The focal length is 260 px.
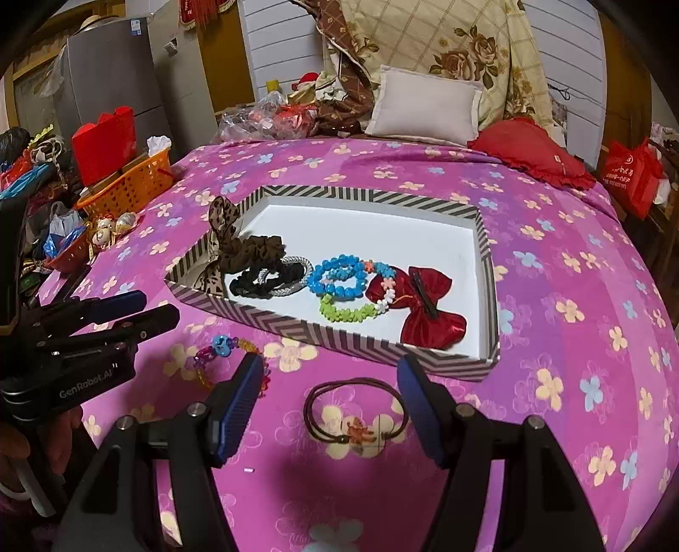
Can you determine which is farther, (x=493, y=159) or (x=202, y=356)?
(x=493, y=159)

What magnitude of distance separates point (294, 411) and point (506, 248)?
31.4cm

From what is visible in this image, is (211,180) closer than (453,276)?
No

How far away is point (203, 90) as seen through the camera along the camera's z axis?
1118 millimetres

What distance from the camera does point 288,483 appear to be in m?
0.140

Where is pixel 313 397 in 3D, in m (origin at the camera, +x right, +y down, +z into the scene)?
(-0.011, 0.081, 0.185)

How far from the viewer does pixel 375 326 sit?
0.731 feet

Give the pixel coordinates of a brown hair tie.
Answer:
[357,410]

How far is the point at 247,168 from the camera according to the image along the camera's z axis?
0.587 m

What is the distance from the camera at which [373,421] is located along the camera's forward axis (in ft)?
0.535

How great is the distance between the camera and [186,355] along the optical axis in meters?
0.223

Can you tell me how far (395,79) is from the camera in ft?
2.461

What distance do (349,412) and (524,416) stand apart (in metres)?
0.143

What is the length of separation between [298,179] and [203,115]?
142.1 cm

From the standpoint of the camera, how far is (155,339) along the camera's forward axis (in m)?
0.240

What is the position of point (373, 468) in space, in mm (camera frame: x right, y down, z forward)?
(30, 119, 143)

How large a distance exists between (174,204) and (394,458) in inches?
23.24

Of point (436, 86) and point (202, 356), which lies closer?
point (202, 356)
